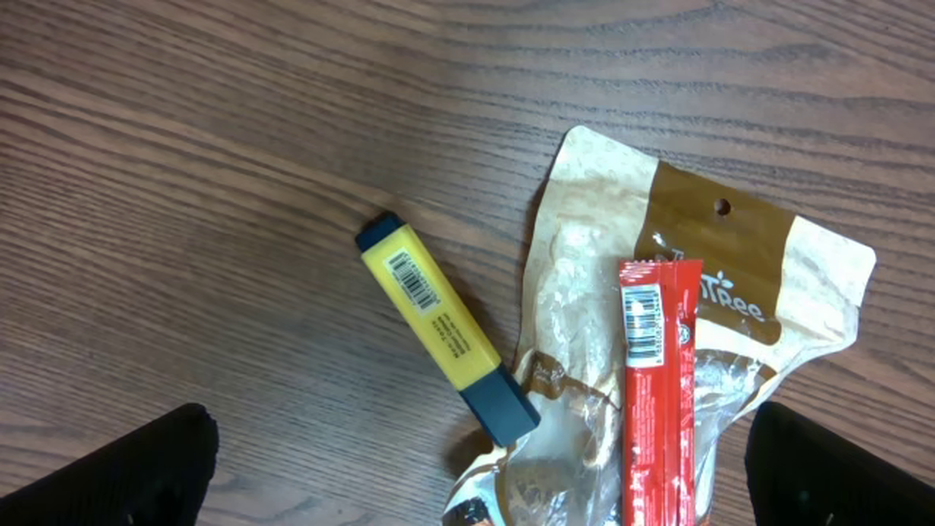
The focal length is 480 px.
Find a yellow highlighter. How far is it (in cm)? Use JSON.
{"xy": [401, 263], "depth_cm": 20.4}
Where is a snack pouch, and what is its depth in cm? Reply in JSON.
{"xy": [628, 209], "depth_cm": 20.2}
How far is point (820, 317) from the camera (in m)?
0.208
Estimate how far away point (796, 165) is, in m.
0.215
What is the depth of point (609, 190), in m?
0.206
